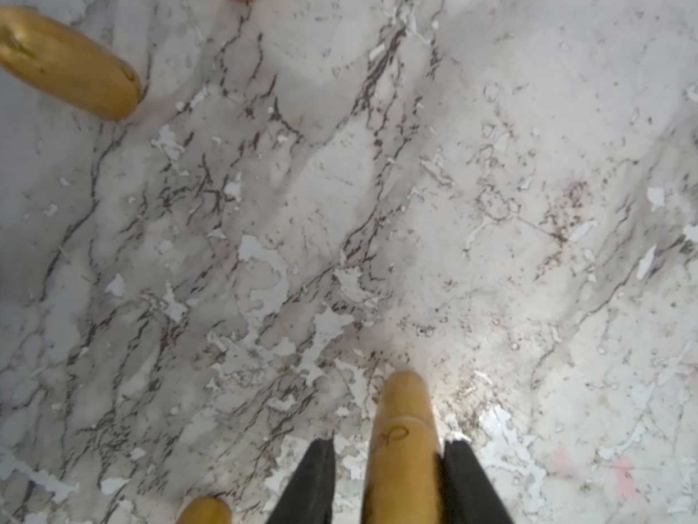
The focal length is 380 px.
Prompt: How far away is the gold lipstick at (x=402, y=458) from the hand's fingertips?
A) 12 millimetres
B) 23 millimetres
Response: A

